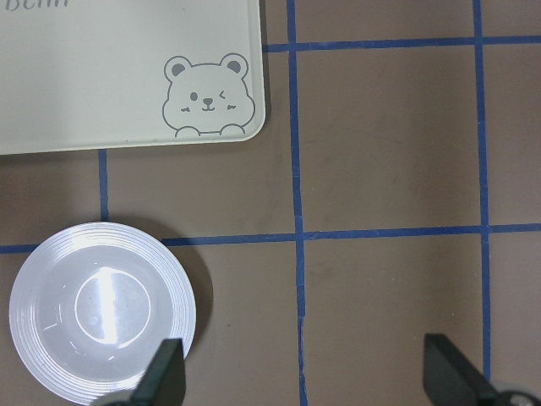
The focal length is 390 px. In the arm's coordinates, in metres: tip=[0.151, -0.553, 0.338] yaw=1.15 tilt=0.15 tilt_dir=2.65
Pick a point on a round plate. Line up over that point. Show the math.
Round plate: at (100, 292)
Where the gripper would land: (280, 259)
Error right in the picture ≈ -0.226 m
Error up in the picture ≈ -0.036 m
Picture right, in the arm's axes = (cos(yaw), sin(yaw)) = (cos(1.15), sin(1.15)) = (0.408, 0.913)
Picture up, in the arm's axes = (-sin(yaw), cos(yaw)) = (-0.913, 0.408)
Move = error right * picture right + error up * picture up = -0.226 * (0.408, 0.913) + (-0.036) * (-0.913, 0.408) = (-0.059, -0.221) m
New position = tip + move = (0.151, -0.553) + (-0.059, -0.221) = (0.092, -0.774) m
Distance to move = sqrt((-0.059)^2 + (-0.221)^2) = 0.229 m
Already lined up (within 0.02 m)? 0.229 >= 0.02, so no
